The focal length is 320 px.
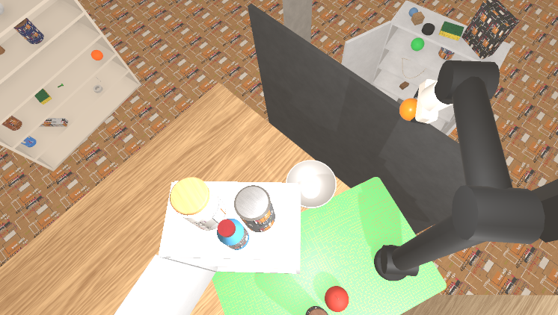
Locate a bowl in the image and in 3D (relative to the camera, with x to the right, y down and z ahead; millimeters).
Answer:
(313, 183), at (131, 96, 1198)

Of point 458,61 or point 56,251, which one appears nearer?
point 458,61

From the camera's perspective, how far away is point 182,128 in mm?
1329

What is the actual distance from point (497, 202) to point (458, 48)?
4.194 ft

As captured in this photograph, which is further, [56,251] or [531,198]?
[56,251]

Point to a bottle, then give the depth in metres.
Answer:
[232,234], 0.575 metres

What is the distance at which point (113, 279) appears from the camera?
1.115 m

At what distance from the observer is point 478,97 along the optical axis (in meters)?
0.612

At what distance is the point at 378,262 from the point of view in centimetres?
104.5

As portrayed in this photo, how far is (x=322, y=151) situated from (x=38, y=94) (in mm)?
1793

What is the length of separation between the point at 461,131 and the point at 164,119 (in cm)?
216.8

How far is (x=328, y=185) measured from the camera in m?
1.169

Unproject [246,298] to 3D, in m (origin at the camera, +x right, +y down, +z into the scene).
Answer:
(-0.105, 0.464, 1.062)

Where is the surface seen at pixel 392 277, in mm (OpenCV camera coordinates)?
(365, 386, 1025)

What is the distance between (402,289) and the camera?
3.411ft

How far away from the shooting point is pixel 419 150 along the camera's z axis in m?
1.116

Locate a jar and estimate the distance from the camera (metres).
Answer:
(197, 203), 0.557 metres

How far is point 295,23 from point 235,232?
6.349 ft

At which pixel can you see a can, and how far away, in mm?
[255,208], 572 mm

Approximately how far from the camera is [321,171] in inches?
46.60

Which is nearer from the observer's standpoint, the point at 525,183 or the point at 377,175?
the point at 377,175
